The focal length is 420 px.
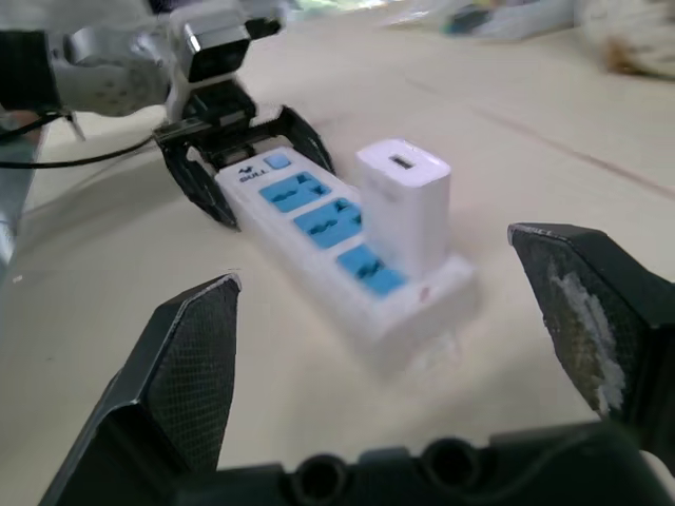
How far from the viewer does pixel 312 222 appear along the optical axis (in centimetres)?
19.9

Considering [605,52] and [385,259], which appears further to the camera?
[605,52]

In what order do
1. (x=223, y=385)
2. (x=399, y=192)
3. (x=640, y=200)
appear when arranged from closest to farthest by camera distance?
(x=223, y=385) < (x=399, y=192) < (x=640, y=200)

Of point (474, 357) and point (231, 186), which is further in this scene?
point (231, 186)

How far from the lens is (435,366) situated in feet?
0.499

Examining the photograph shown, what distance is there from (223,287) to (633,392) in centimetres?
7.7

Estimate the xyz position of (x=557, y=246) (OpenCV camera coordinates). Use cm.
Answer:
(4.1, -0.1, 7.6)

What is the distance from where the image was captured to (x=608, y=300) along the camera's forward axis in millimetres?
64

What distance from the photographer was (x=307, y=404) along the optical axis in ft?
0.486

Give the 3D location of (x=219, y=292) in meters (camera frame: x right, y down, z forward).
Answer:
(-0.025, 0.008, 0.091)

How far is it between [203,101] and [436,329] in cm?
21.1

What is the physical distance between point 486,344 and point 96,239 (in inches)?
9.84

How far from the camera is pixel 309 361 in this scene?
0.163 metres

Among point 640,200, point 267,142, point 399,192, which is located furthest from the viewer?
point 267,142

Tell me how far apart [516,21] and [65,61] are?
44.7 centimetres

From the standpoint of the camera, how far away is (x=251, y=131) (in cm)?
29.4

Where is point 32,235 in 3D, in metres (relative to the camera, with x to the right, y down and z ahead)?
(-0.210, -0.013, 0.289)

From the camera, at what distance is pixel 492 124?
305 mm

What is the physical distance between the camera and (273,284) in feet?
0.665

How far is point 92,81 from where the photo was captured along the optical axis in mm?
288

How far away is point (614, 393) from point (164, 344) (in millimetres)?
72

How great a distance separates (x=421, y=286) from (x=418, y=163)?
4.4cm
